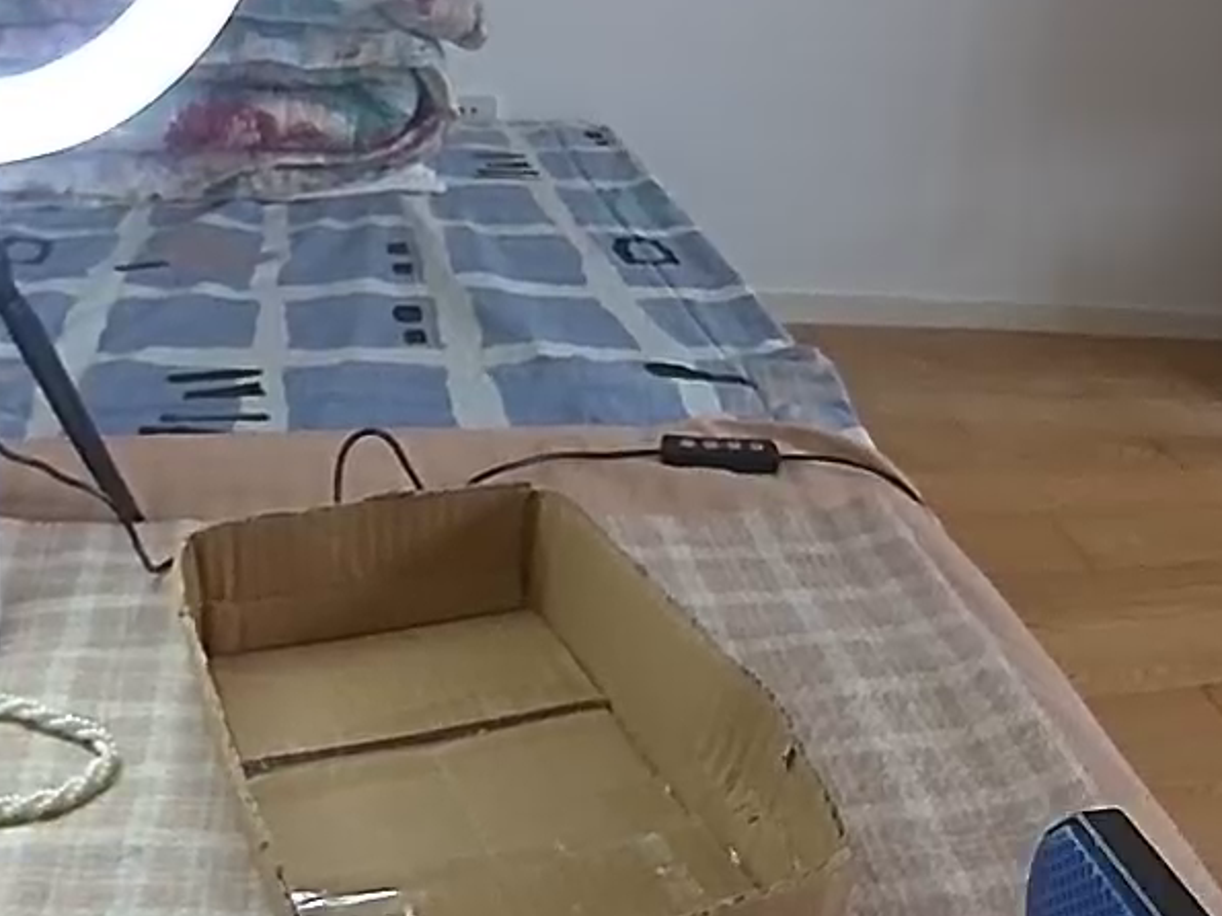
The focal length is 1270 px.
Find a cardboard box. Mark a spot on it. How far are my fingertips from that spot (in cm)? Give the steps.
Where the fingertips would meet: pixel (508, 802), depth ≈ 12.9 cm
Cardboard box: pixel (541, 834), depth ≈ 44.0 cm
Forward = object depth - fingertip depth = 44.0 - 12.9 = 31.1 cm
Right of the fingertips ≈ 1.4 cm
Down from the fingertips ≈ 10.0 cm
Total distance = √(forward² + right² + down²) = √(31.1² + 1.4² + 10.0²) = 32.7 cm
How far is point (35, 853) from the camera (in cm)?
41.7
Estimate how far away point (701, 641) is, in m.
0.455
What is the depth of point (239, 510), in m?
0.654
